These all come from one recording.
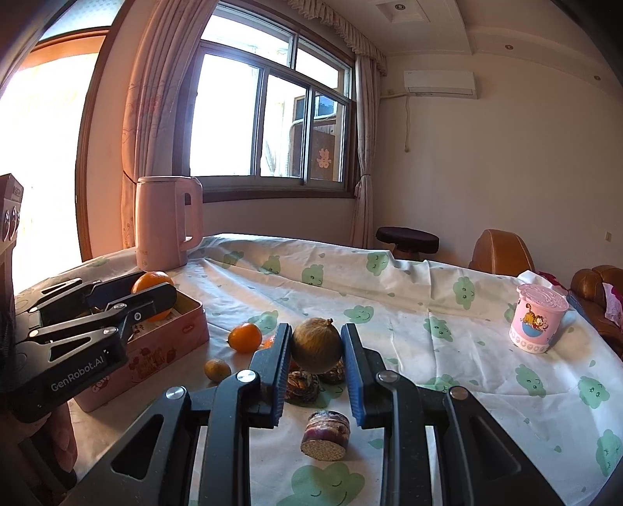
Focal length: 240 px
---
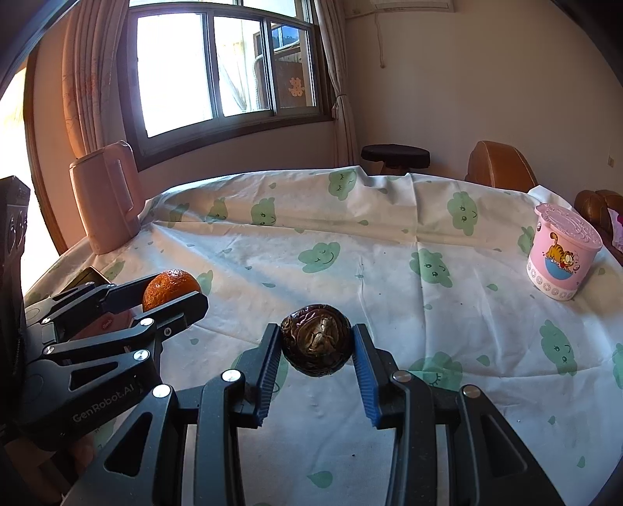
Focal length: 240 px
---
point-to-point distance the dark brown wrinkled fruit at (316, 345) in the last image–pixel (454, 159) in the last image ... 2.39m
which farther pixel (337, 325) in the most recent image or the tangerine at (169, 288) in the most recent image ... The tangerine at (169, 288) in the most recent image
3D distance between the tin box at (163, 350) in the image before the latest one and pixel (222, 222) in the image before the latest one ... 1.28m
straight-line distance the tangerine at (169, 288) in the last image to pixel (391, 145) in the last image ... 2.27m
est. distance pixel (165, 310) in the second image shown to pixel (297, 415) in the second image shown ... 0.10m
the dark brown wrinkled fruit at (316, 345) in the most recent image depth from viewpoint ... 0.10m
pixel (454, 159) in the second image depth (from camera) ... 1.79m
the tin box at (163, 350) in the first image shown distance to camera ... 0.21m
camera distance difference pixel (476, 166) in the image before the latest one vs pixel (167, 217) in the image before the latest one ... 1.34m
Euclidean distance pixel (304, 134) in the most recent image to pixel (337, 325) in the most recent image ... 2.02m
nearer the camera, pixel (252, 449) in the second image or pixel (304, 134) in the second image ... Pixel (252, 449) in the second image
